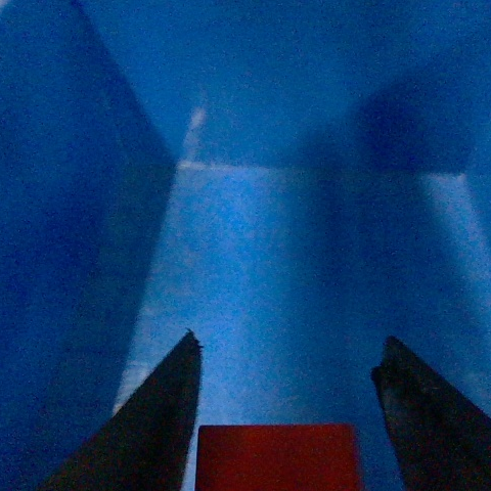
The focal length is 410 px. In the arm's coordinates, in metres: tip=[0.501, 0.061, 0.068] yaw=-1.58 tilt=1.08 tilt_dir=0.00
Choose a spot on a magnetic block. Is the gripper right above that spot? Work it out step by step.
Magnetic block: at (279, 456)
Going straight down, the gripper lands at: (270, 439)
Offset right in the image ≈ -0.004 m
Offset up in the image ≈ -0.025 m
Image right, in the arm's axes = (cos(yaw), sin(yaw)) = (cos(-1.58), sin(-1.58)) = (-0.009, -1.000)
Image up, in the arm's axes = (-sin(yaw), cos(yaw)) = (1.000, -0.009)
Move = offset right × image right + offset up × image up = -0.004 × (-0.009, -1.000) + (-0.025) × (1.000, -0.009) = (-0.025, 0.004) m
Goal = tip + move = (0.501, 0.061) + (-0.025, 0.004) = (0.476, 0.065) m
Distance to move = √((-0.025)² + 0.004²) = 0.025 m
Lined up (within 0.02 m)? 0.025 ≥ 0.02, so no
